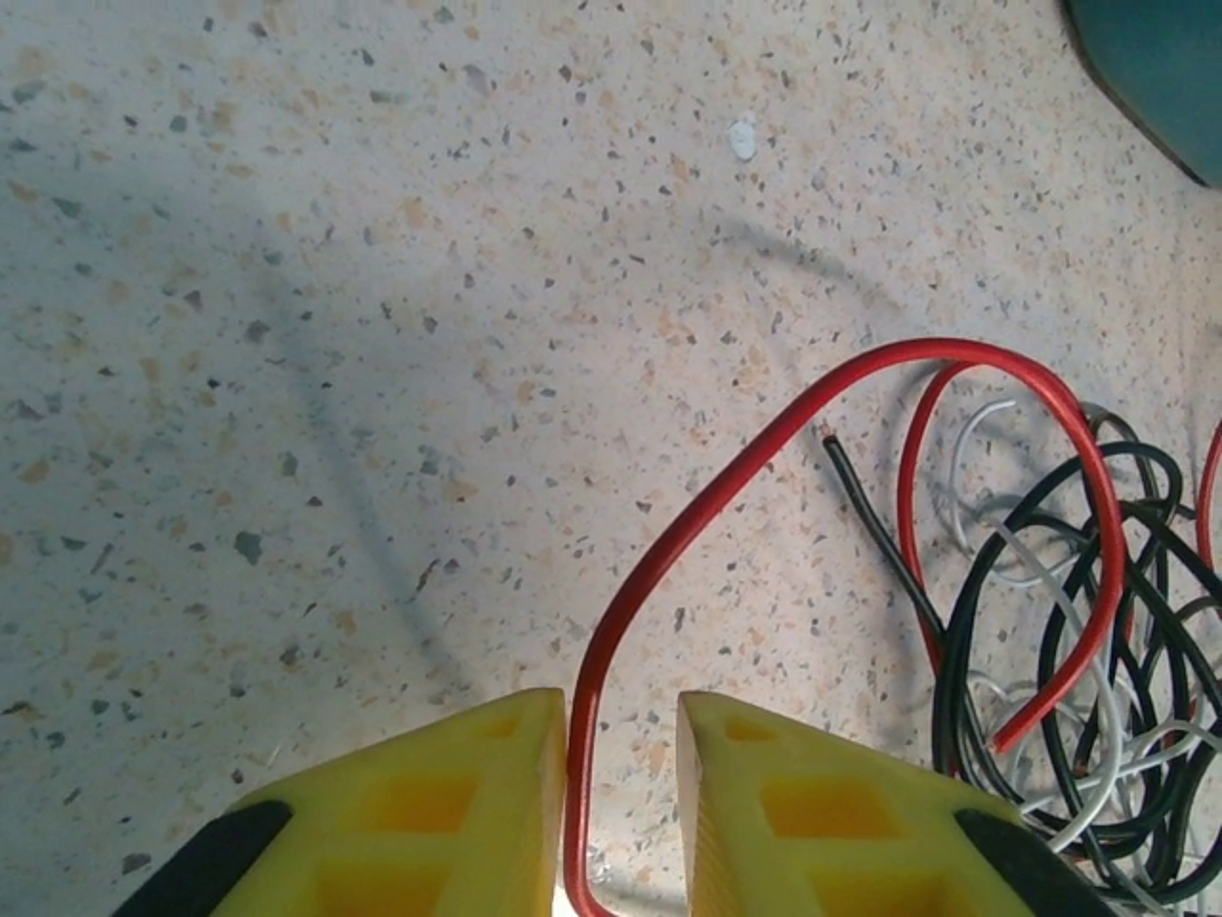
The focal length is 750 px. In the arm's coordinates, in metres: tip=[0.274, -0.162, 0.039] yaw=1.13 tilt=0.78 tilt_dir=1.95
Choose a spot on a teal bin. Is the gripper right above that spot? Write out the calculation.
Teal bin: pixel (1152, 52)
Going straight down, the gripper lands at: (517, 683)
Offset right in the image ≈ 0.178 m
Offset up in the image ≈ 0.154 m
Image right, in the arm's axes = (cos(yaw), sin(yaw)) = (cos(1.13), sin(1.13)) = (0.427, 0.904)
Image up, in the arm's axes = (-sin(yaw), cos(yaw)) = (-0.904, 0.427)
Move = offset right × image right + offset up × image up = 0.178 × (0.427, 0.904) + 0.154 × (-0.904, 0.427) = (-0.063, 0.227) m
New position = tip + move = (0.274, -0.162) + (-0.063, 0.227) = (0.211, 0.065) m
Distance to move = √((-0.063)² + 0.227²) = 0.236 m
Lined up (within 0.02 m)? 0.236 ≥ 0.02, so no
